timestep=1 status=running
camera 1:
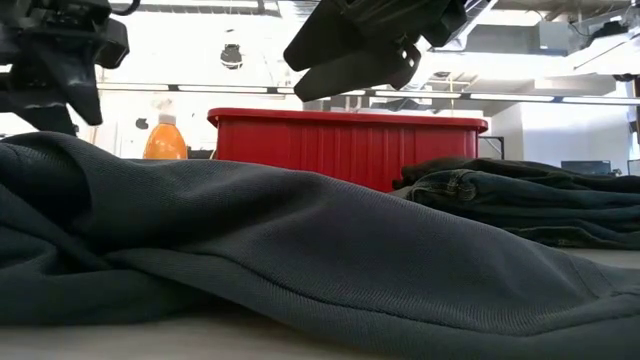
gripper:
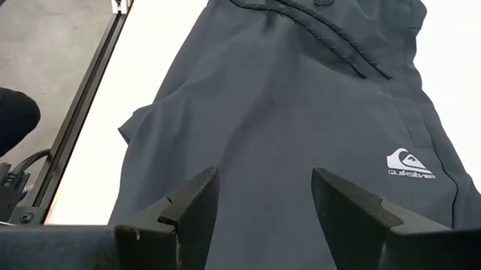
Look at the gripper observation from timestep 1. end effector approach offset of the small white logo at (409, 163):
3.7 inches
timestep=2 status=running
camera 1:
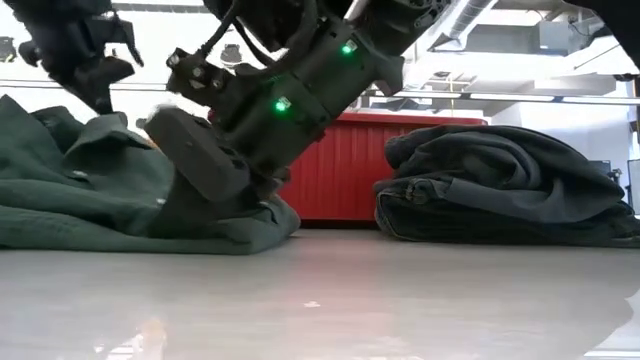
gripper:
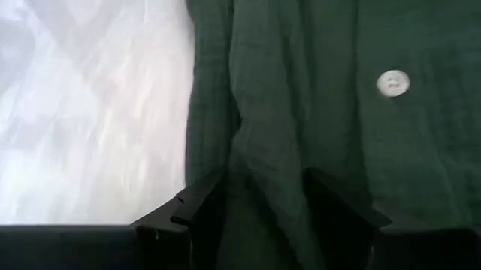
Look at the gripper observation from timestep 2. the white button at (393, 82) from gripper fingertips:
2.8 inches
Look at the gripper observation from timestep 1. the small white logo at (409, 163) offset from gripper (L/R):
Right 5.4 inches
